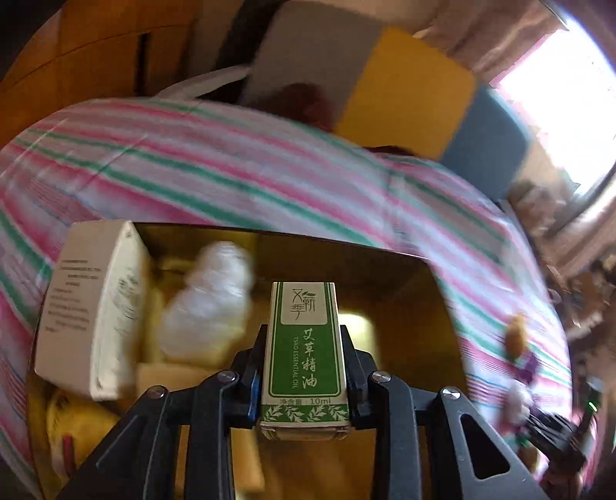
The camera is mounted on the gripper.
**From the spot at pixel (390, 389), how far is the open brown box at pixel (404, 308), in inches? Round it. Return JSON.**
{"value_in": 6}

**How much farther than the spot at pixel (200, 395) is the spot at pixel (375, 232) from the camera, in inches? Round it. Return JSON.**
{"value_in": 8}

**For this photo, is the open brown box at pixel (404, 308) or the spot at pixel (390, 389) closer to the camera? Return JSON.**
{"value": "spot at pixel (390, 389)"}

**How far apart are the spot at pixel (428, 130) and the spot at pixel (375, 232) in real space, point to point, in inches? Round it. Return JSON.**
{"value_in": 27}

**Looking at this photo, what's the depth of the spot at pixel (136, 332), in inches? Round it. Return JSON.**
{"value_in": 4}

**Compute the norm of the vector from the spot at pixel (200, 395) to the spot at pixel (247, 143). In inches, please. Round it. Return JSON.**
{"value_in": 12}

